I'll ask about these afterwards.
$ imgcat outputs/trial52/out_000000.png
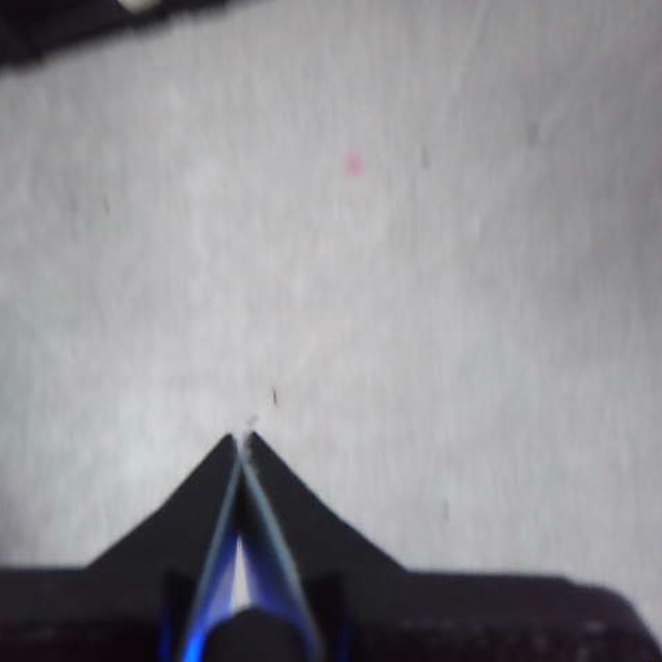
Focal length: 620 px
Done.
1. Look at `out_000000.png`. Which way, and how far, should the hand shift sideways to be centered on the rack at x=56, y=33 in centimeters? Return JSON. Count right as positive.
{"right_cm": -12.3}
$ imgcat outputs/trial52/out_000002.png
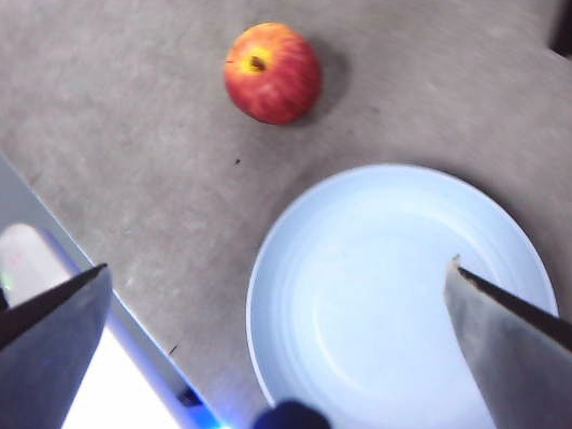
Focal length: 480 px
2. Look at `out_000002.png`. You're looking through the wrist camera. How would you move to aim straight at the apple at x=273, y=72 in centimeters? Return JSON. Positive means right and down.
{"right_cm": -0.7, "down_cm": -2.1}
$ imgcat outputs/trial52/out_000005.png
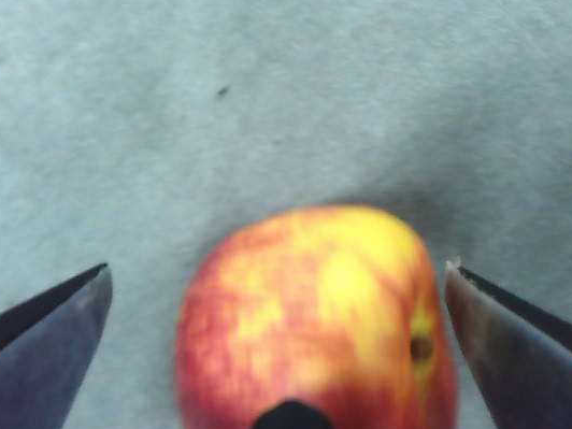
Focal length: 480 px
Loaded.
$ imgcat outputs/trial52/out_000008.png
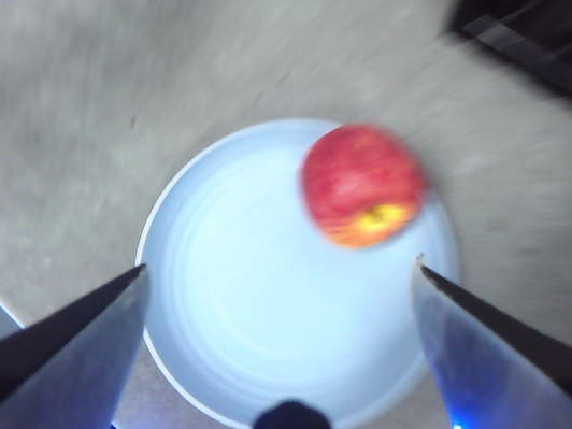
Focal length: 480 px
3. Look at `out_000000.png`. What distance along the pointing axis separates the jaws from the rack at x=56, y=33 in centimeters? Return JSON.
{"result_cm": 33.8}
